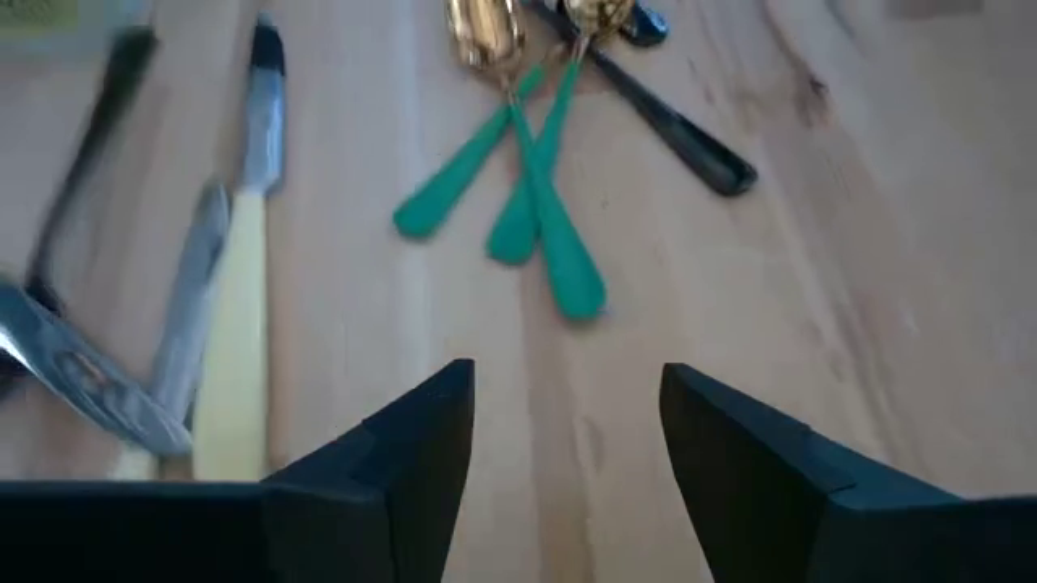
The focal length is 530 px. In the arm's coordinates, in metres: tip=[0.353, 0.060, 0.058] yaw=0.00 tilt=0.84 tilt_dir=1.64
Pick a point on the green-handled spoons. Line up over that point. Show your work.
Green-handled spoons: at (527, 203)
Spot straight below the gripper: (574, 454)
Error right in the image ≈ -0.013 m
Error up in the image ≈ 0.098 m
Image right, in the arm's axes = (cos(yaw), sin(yaw)) = (cos(0.00), sin(0.00)) = (1.000, 0.000)
Image up, in the arm's axes = (-sin(yaw), cos(yaw)) = (0.000, 1.000)
Move = error right × image right + error up × image up = -0.013 × (1.000, 0.000) + 0.098 × (0.000, 1.000) = (-0.013, 0.098) m
Target = tip + move = (0.353, 0.060) + (-0.013, 0.098) = (0.340, 0.158) m
Distance to move = √((-0.013)² + 0.098²) = 0.099 m
Lined up before moving (within 0.02 m)? 0.099 ≥ 0.02, so no
